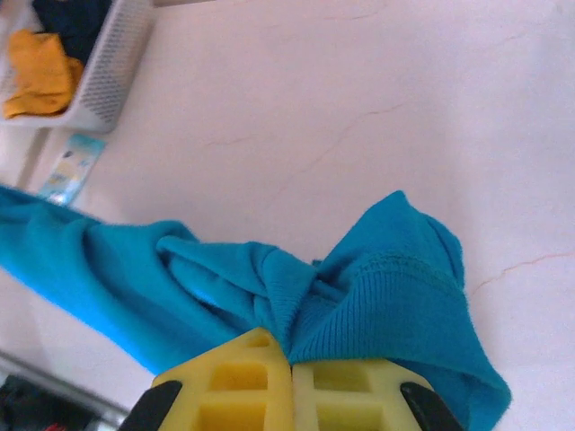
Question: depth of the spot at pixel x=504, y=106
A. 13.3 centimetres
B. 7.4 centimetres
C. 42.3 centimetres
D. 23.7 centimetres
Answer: C. 42.3 centimetres

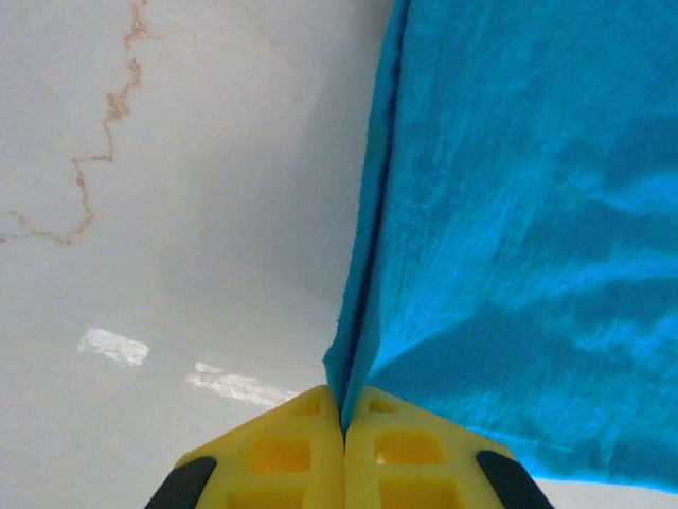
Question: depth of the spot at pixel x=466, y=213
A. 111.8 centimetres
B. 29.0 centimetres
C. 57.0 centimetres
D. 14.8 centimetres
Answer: D. 14.8 centimetres

